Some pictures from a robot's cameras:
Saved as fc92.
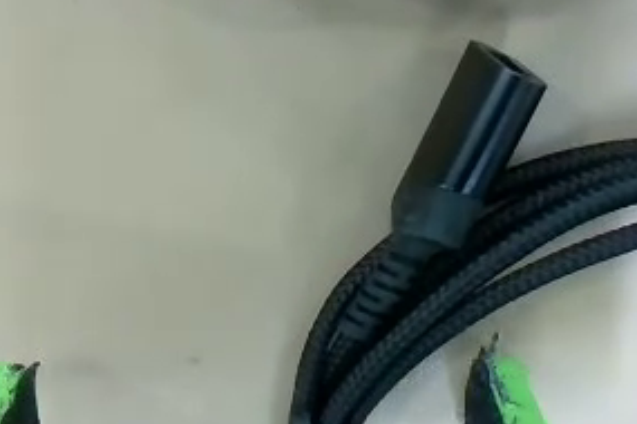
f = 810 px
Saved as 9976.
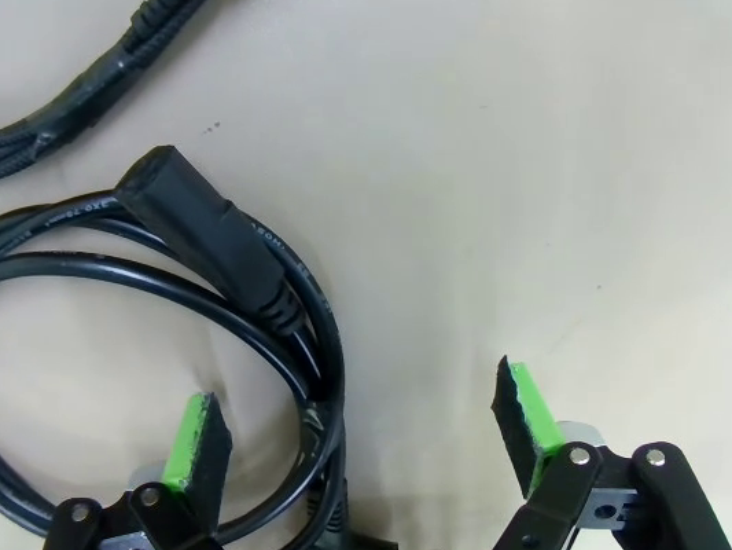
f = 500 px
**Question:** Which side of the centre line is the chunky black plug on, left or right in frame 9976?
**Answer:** left

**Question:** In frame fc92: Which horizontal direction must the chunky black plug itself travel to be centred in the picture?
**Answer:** left

